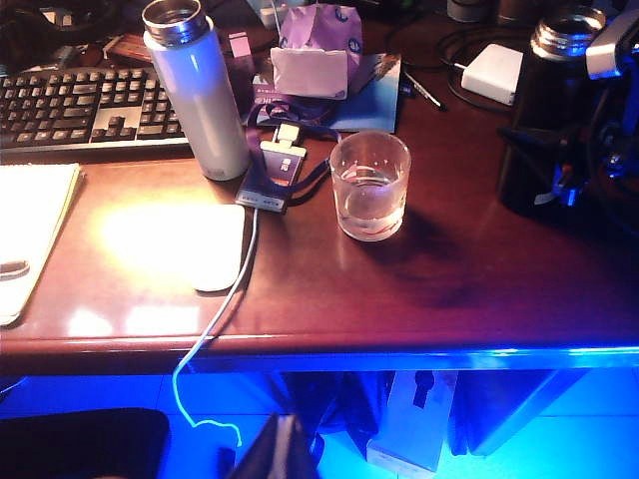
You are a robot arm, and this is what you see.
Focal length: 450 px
<question>What's the camera's distance to the white mouse near <218, 258> (cm)?</question>
<answer>approx. 48.6 centimetres</answer>
<question>What's the camera's distance to the open-topped thermos near <545, 88> (cm)?</question>
<answer>approx. 37.7 centimetres</answer>
<question>What's the camera's distance to the point at <293, 51> (cm)?</question>
<answer>approx. 55.9 centimetres</answer>
<question>What's the camera's distance to the point at <401, 173> (cm)?</question>
<answer>approx. 44.9 centimetres</answer>
<question>What's the camera's distance to the point at <453, 62> (cm)?</question>
<answer>approx. 65.8 centimetres</answer>
<question>What's the camera's distance to the point at <75, 120> (cm)?</question>
<answer>approx. 60.6 centimetres</answer>
